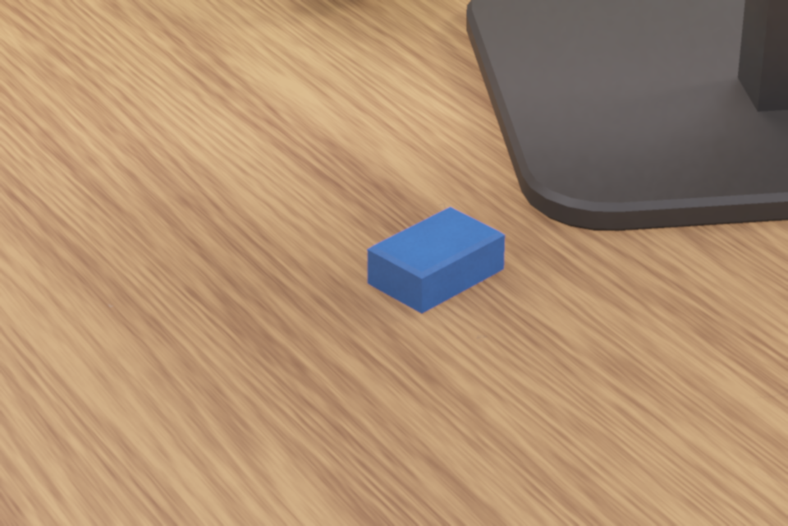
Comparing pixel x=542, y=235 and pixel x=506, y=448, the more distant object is pixel x=542, y=235.
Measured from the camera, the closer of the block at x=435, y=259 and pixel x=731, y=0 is the block at x=435, y=259.
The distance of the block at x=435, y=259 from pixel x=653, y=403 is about 8 centimeters.
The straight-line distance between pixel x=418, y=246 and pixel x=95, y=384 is 10 centimeters.
